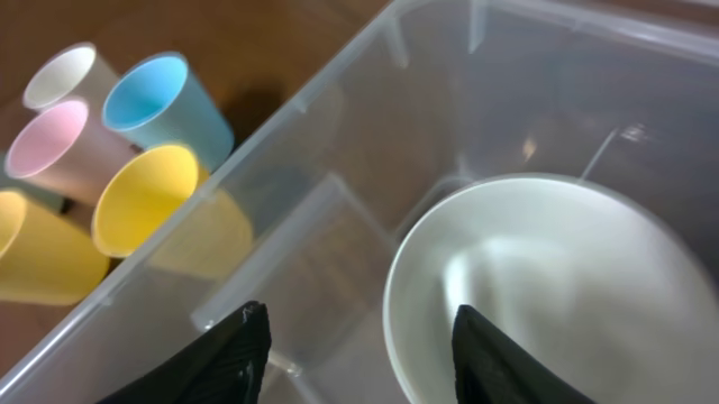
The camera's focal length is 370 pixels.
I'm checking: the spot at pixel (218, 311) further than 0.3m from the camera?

No.

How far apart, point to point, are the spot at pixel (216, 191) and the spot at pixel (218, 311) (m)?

0.060m.

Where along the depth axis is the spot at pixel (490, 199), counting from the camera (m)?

0.181m.

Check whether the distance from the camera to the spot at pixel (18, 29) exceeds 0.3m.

Yes.

